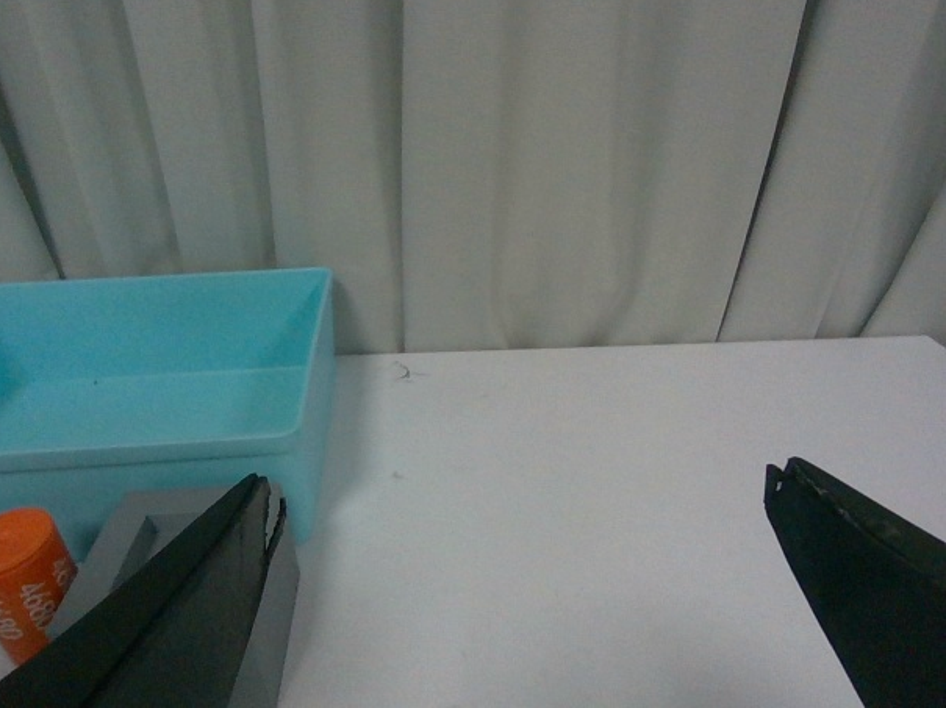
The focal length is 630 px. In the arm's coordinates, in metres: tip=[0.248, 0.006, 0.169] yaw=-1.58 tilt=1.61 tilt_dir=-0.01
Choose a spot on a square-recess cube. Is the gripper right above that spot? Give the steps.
Square-recess cube: pixel (150, 533)
Spot straight below the gripper: below the picture
Error right in the picture ≈ -0.172 m
Error up in the picture ≈ 0.170 m
Picture right, in the arm's axes = (cos(yaw), sin(yaw)) = (cos(-1.58), sin(-1.58)) = (-0.009, -1.000)
Picture up, in the arm's axes = (-sin(yaw), cos(yaw)) = (1.000, -0.009)
Move = error right × picture right + error up × picture up = -0.172 × (-0.009, -1.000) + 0.170 × (1.000, -0.009) = (0.172, 0.170) m
Goal = tip + move = (0.248, 0.006) + (0.172, 0.170) = (0.420, 0.176) m
Length of the move = √(0.172² + 0.170²) = 0.242 m
Lined up (within 0.02 m)? 0.242 ≥ 0.02, so no
